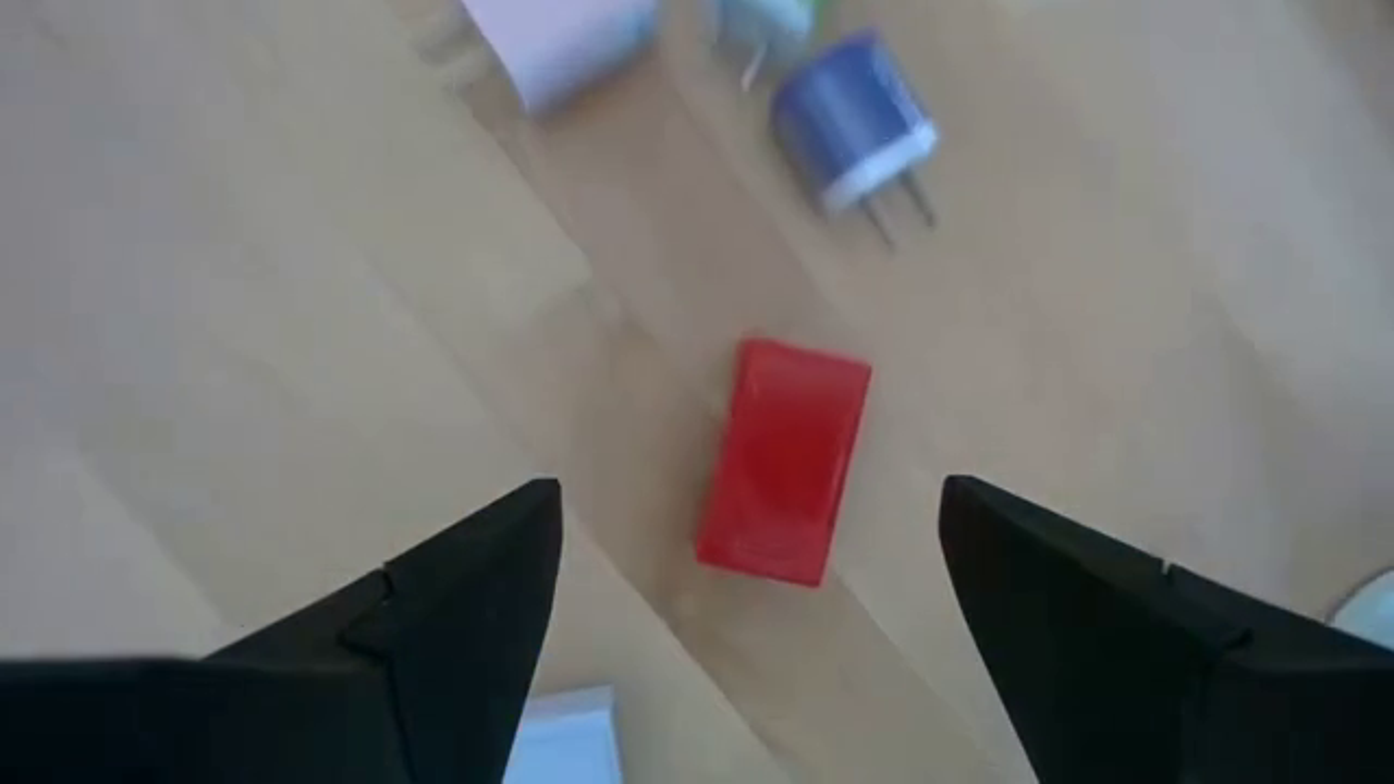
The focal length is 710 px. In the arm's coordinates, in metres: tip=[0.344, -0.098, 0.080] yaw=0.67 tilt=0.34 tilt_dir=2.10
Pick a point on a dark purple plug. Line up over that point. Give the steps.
Dark purple plug: pixel (854, 114)
Spot straight below the gripper: (718, 451)
Offset right in the picture: about 0.032 m
Offset up in the picture: about 0.084 m
Picture right, in the arm's axes = (cos(yaw), sin(yaw)) = (cos(0.67), sin(0.67)) = (0.784, 0.621)
Picture up, in the arm's axes = (-sin(yaw), cos(yaw)) = (-0.621, 0.784)
Move = offset right * picture right + offset up * picture up = 0.032 * (0.784, 0.621) + 0.084 * (-0.621, 0.784) = (-0.027, 0.086) m
New position = tip + move = (0.344, -0.098) + (-0.027, 0.086) = (0.317, -0.012) m
Distance to move = sqrt((-0.027)^2 + 0.086^2) = 0.090 m
Lined up already (within 0.02 m)? 0.090 >= 0.02, so no
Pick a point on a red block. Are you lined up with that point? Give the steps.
Red block: pixel (780, 458)
Spot straight below the gripper: (718, 451)
Offset right in the picture: about 0.017 m
Offset up in the picture: about -0.002 m
Picture right, in the arm's axes = (cos(yaw), sin(yaw)) = (cos(0.67), sin(0.67)) = (0.784, 0.621)
Picture up, in the arm's axes = (-sin(yaw), cos(yaw)) = (-0.621, 0.784)
Move = offset right * picture right + offset up * picture up = 0.017 * (0.784, 0.621) + (-0.002) * (-0.621, 0.784) = (0.015, 0.009) m
New position = tip + move = (0.344, -0.098) + (0.015, 0.009) = (0.359, -0.089) m
Distance to move = sqrt(0.015^2 + 0.009^2) = 0.017 m
Lined up (within 0.02 m)? 0.017 < 0.02, so yes
